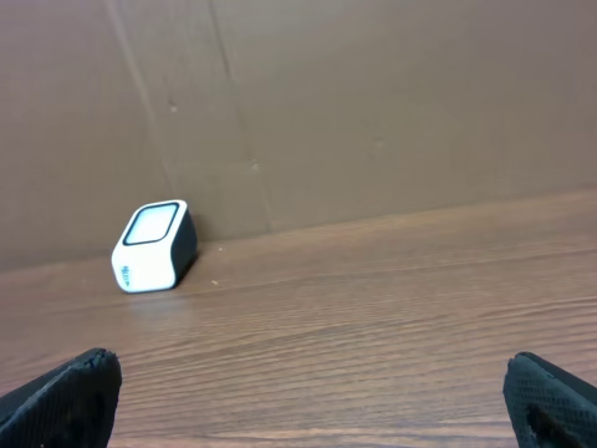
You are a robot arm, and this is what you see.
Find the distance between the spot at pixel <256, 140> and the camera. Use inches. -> About 24.0 in.
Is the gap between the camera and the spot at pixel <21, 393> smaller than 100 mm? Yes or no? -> Yes.
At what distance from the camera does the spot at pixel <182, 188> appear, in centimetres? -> About 66.4 cm.
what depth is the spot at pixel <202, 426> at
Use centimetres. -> About 33.4 cm.
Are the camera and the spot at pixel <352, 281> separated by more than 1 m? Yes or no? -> No.
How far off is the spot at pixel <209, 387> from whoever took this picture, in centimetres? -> About 37.2 cm.
